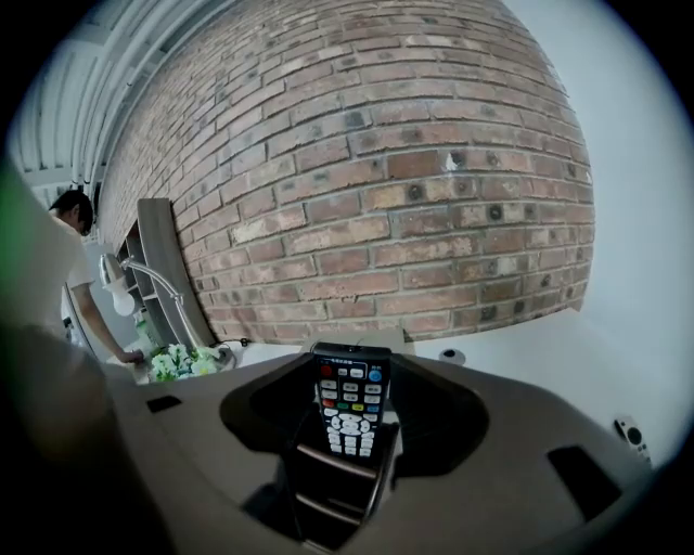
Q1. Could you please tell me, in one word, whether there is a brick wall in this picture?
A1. Yes

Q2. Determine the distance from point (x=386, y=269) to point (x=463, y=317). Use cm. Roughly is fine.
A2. 23 cm

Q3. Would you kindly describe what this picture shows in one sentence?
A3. A fisheye view shows a gripper at a black remote control with coloured buttons, with a white surface, a brick wall, a lamp, flowers and a person in a white top beyond it.

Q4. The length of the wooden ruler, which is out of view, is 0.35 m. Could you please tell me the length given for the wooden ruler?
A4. The wooden ruler is given as 0.35 m long.

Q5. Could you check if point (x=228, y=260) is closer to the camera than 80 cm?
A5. Yes

